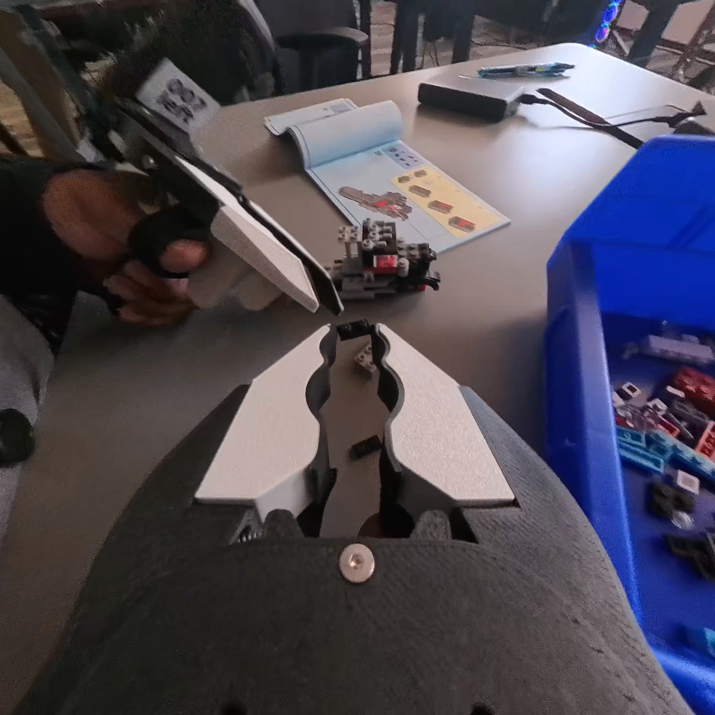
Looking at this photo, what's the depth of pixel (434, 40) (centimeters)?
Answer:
Somewhere near 245.9 centimeters.
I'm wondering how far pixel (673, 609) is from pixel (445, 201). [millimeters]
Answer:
roughly 316 millimeters
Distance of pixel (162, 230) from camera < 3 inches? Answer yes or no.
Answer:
No.
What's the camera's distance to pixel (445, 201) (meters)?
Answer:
The camera is 0.299 meters from pixel (445, 201).
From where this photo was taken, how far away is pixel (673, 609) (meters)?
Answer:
It's about 0.127 meters away.
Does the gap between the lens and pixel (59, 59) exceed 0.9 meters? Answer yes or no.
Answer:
Yes.
